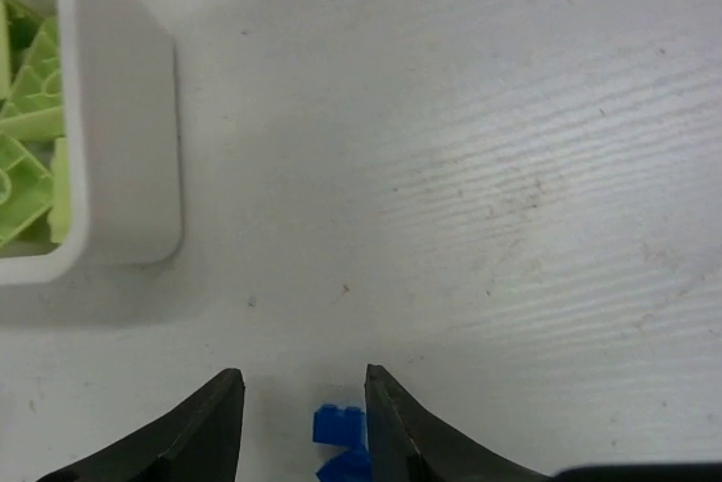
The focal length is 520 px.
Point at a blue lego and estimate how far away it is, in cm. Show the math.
Location: (338, 426)
Opposite edges: (337, 446), (341, 409)
Span in pixels = √((341 - 337)² + (446 - 409)²) = 37 px
True span ≈ 1.2 cm
Depth = focal length · true span / span in pixels = 520 · 1.2 / 37 = 16.9 cm
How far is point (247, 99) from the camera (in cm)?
17.3
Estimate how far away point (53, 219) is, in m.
0.154
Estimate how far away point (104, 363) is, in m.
0.194
